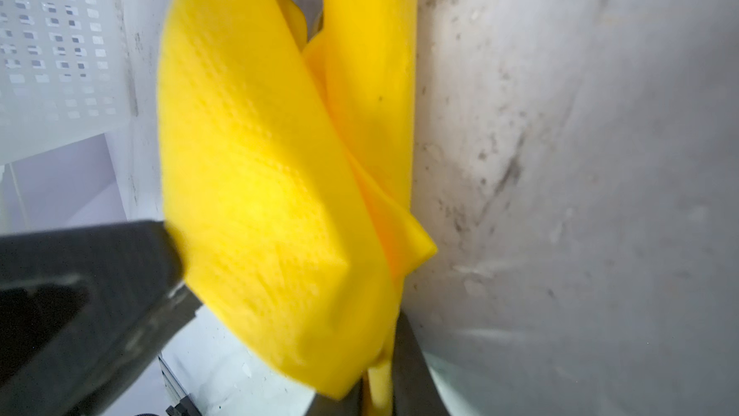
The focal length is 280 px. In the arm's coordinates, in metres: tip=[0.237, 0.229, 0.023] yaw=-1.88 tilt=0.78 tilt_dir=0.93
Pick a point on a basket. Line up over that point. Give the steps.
Basket: pixel (43, 33)
Where the gripper would land: (386, 314)
Error right in the picture ≈ -0.313 m
Error up in the picture ≈ 0.117 m
Picture right, in the arm's axes = (cos(yaw), sin(yaw)) = (cos(-1.88), sin(-1.88)) = (-0.304, -0.953)
Picture up, in the arm's axes = (-sin(yaw), cos(yaw)) = (0.953, -0.304)
Move = error right * picture right + error up * picture up = -0.313 * (-0.304, -0.953) + 0.117 * (0.953, -0.304) = (0.207, 0.263) m
Target = tip + move = (0.237, 0.229) + (0.207, 0.263) = (0.444, 0.492) m
Distance to move = sqrt(0.207^2 + 0.263^2) = 0.335 m
Lined up already (within 0.02 m)? 0.335 >= 0.02, so no
